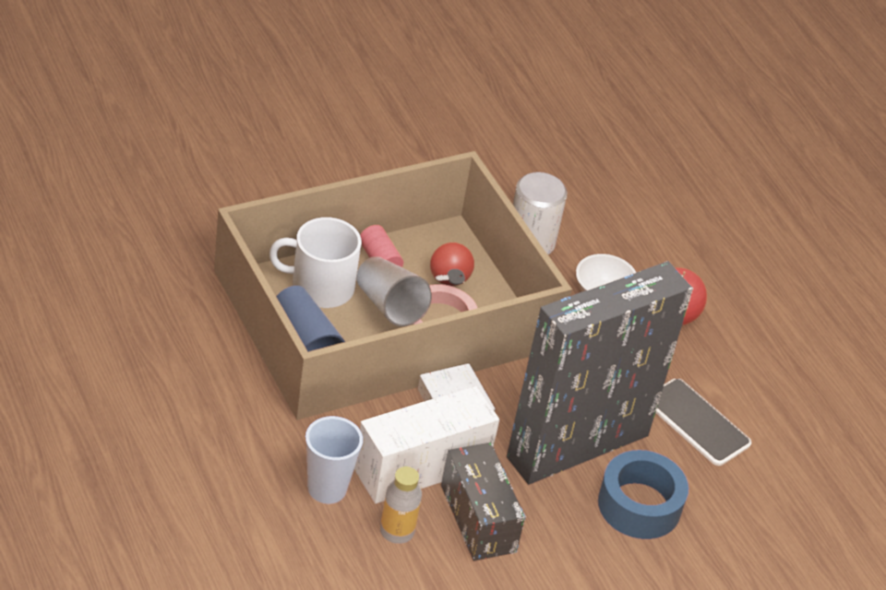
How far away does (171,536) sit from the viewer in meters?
2.587

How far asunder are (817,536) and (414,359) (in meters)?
0.583

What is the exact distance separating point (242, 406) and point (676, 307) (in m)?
0.596

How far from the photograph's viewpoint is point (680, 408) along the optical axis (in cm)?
284.4

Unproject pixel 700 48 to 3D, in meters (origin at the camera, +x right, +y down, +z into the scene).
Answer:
(0.432, -0.413, 3.449)

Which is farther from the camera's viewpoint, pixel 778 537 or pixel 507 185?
pixel 507 185

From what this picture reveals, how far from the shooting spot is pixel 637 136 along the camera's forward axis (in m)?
3.262

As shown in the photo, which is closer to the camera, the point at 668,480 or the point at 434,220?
the point at 668,480

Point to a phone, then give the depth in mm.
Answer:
(700, 423), 2829 mm

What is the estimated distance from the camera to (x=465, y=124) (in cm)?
322.9

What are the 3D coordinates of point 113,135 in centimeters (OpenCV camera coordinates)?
(-49.7, -24.1, 310.6)

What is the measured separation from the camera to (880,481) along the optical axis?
110.50 inches

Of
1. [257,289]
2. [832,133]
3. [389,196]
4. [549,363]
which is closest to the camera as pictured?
[549,363]

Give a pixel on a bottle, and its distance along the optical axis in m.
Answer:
[401, 506], 2.572 m

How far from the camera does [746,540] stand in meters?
2.702

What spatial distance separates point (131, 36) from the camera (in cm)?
327.8

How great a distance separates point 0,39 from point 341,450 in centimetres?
100.4

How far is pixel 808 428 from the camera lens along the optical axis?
2860 mm

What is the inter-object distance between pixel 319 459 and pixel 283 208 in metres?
0.453
